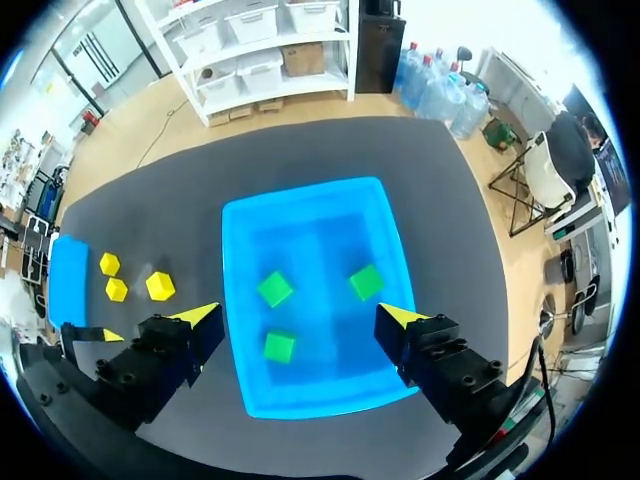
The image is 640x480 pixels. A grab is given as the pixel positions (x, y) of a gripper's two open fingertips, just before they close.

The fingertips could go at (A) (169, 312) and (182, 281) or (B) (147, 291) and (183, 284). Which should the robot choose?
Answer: B

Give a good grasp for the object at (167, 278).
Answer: [[164, 264], [164, 310]]

